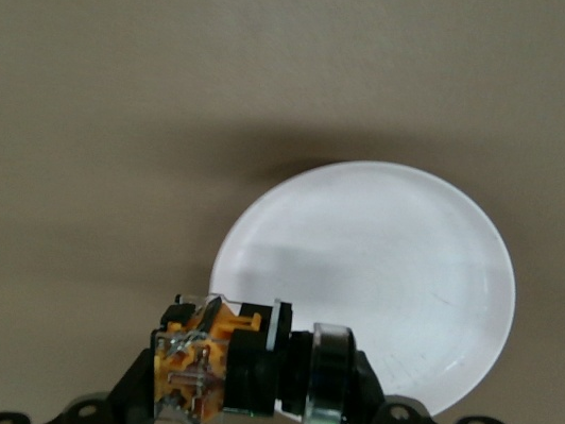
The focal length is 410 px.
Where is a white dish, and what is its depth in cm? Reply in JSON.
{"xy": [377, 249], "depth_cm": 26.1}
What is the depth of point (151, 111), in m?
0.245
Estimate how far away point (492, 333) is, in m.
0.256
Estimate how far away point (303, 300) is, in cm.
27.5
